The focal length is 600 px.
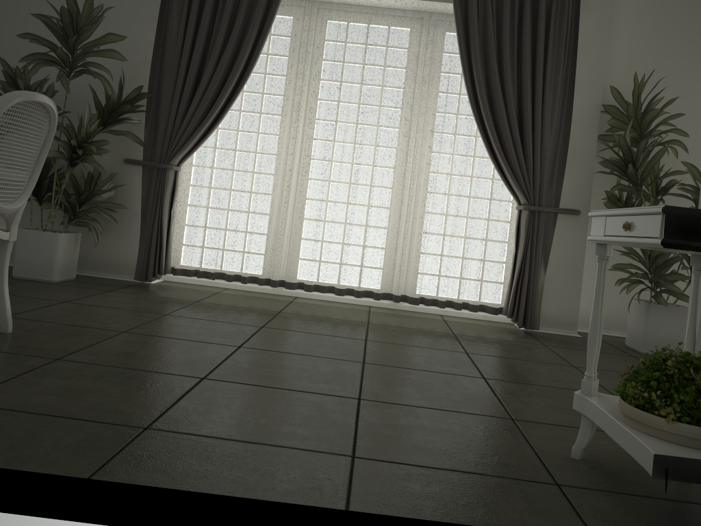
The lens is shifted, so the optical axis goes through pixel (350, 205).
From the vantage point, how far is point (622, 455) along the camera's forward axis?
2036 mm

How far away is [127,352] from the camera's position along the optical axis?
8.60 feet

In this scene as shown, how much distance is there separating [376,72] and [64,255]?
2723 millimetres

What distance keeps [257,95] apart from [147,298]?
5.81 feet

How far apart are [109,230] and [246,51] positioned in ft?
5.98

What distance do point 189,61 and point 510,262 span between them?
2.95 m

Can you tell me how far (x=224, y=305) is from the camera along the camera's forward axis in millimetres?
4199

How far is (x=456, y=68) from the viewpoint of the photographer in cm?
477

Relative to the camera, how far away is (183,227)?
4.77m

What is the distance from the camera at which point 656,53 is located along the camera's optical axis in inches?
198

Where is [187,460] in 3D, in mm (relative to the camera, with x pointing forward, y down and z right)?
(1589, 669, -429)

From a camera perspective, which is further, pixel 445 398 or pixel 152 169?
pixel 152 169

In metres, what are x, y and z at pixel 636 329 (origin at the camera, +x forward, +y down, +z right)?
(4.32, 0.89, 2.05)

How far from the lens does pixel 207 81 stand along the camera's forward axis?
4611 millimetres

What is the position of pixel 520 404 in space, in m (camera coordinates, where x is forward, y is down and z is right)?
(2.52, 0.83, 0.71)

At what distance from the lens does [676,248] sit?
201 cm

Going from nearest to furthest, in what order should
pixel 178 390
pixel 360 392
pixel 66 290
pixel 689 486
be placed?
pixel 689 486, pixel 178 390, pixel 360 392, pixel 66 290

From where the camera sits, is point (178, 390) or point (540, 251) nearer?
point (178, 390)

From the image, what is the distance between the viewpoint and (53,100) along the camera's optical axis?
16.3 ft

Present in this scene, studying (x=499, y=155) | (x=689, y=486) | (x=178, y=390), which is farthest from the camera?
(x=499, y=155)

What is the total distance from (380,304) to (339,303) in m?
0.35

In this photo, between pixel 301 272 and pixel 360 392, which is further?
pixel 301 272

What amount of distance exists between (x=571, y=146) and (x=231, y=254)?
9.19 feet
